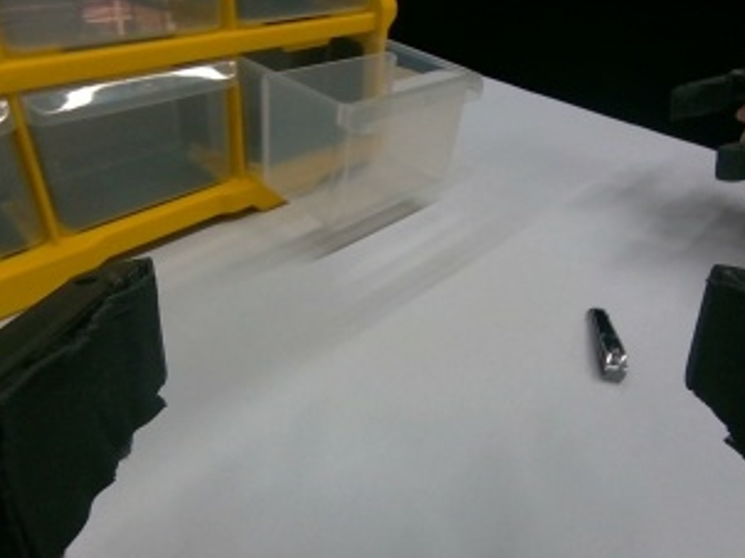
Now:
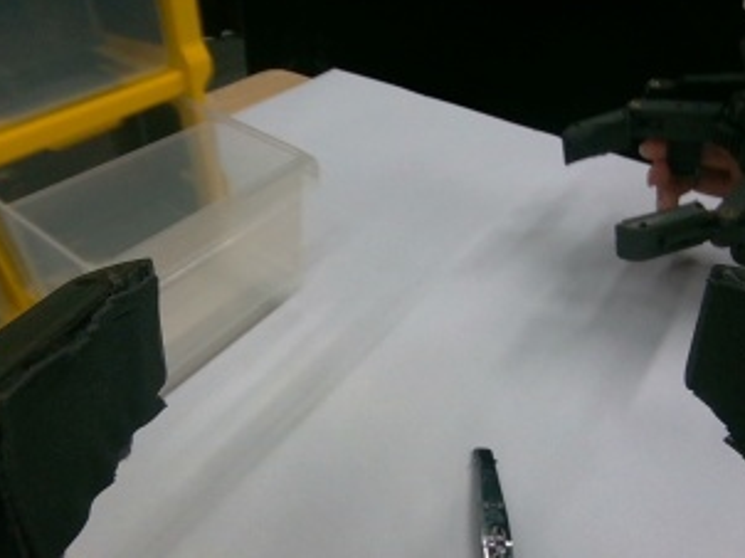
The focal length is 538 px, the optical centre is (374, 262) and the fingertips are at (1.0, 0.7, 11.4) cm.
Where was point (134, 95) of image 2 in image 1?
[339, 23]
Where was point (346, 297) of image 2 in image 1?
[476, 211]
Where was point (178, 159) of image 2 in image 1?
[355, 75]
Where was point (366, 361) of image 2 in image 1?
[495, 251]
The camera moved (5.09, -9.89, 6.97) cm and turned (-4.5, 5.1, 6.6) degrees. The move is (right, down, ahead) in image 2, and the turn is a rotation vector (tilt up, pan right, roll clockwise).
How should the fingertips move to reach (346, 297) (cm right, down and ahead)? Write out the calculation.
Same point in image 1: (476, 211)
Lens distortion: small
With the camera's turn undone = (476, 211) rotated by (4.5, -5.1, -6.6) degrees = (419, 160)
Shift in y = 160 - 297 = -137 px
Pixels from centre = 160 - 262 = -102 px
Depth = (focal length · move down - pixels from centre · move ahead) / shift = (538 · (-9.89) - (-102) · 6.97) / (-137) = (-5320.82 - (-710.94)) / (-137) = -4609.88 / (-137) = 33.6 cm
Right of the camera = (x - centre x) · depth / focal length = (346 - 374) · 33.6 / 538 = -1.7 cm
Down from the camera = (y - centre y) · depth / focal length = (297 - 262) · 33.6 / 538 = 2.2 cm
From the fingertips = (right, down, depth) - fingertips = (-1.7, 2.2, 33.6) - (1.0, 0.7, 11.4) = (-2.7, 1.5, 22.2) cm
Between the fingers? no
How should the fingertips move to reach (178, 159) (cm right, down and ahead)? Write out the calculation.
Same point in image 1: (355, 75)
Lens distortion: small
With the camera's turn undone = (355, 75) rotated by (4.5, -5.1, -6.6) degrees = (281, 31)
Shift in y = 31 - 159 = -128 px
Pixels from centre = 31 - 262 = -231 px
Depth = (focal length · move down - pixels from centre · move ahead) / shift = (538 · (-9.89) - (-231) · 6.97) / (-128) = (-5320.82 - (-1610.07)) / (-128) = -3710.75 / (-128) = 29.0 cm
Right of the camera = (x - centre x) · depth / focal length = (178 - 374) · 29.0 / 538 = -10.6 cm
Down from the camera = (y - centre y) · depth / focal length = (159 - 262) · 29.0 / 538 = -5.6 cm
From the fingertips = (right, down, depth) - fingertips = (-10.6, -5.6, 29.0) - (1.0, 0.7, 11.4) = (-11.6, -6.3, 17.6) cm
Between the fingers? no
